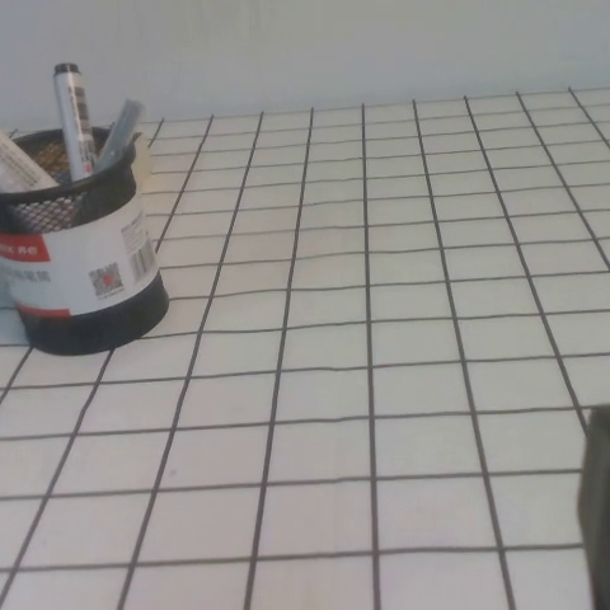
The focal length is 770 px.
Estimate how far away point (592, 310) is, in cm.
41.9
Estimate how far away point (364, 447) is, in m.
0.345
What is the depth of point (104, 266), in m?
0.409
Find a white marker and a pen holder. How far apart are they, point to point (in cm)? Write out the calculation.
White marker: pixel (70, 92), depth: about 39.6 cm
Pen holder: pixel (73, 248), depth: about 39.7 cm
Difference in the image plane: about 8.0 cm
Depth difference = 39.7 - 39.6 = 0.1 cm
Distance = sqrt(difference in the image plane^2 + depth difference^2) = sqrt(8.0^2 + 0.1^2) = 8.0 cm
